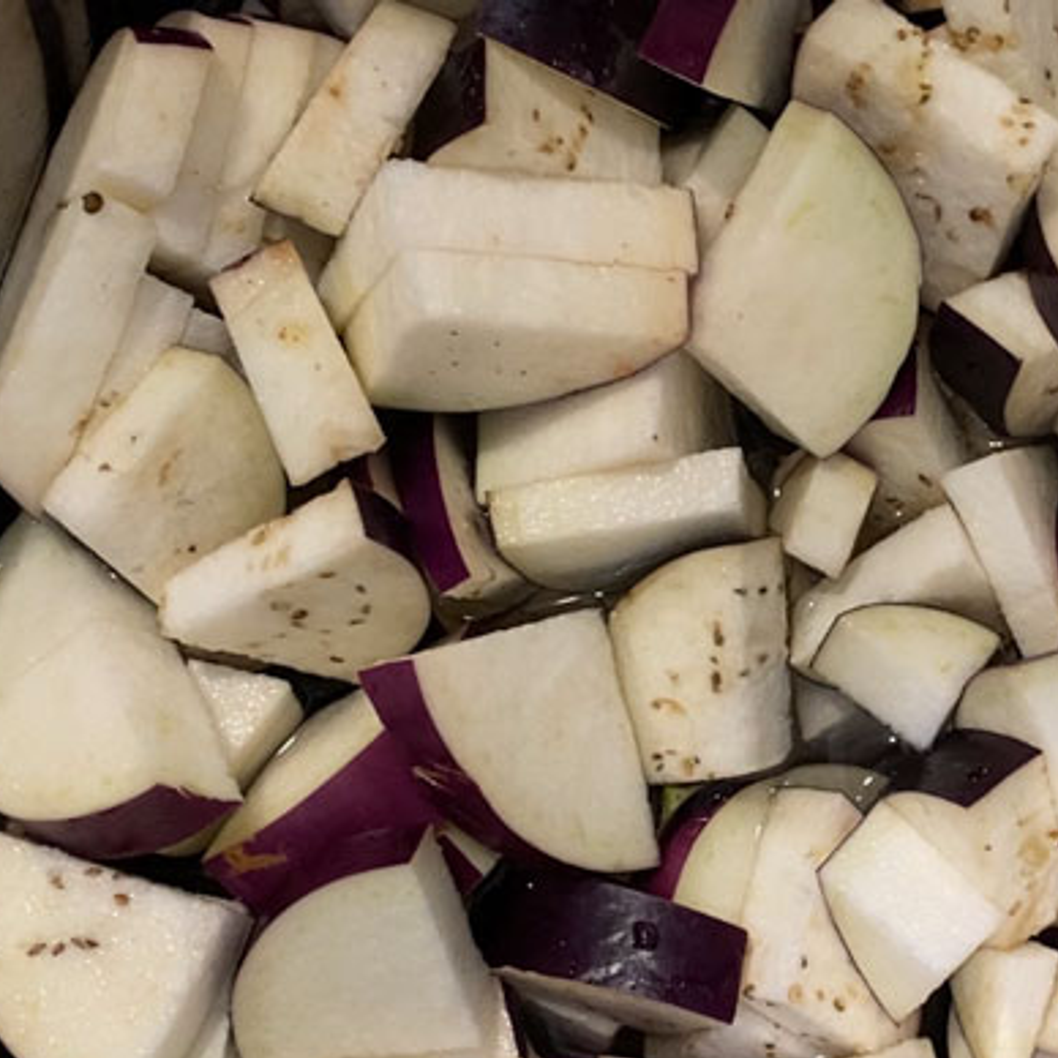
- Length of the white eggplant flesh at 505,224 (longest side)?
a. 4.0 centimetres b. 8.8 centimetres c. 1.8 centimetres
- a
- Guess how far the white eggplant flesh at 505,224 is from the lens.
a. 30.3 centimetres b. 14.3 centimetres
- a
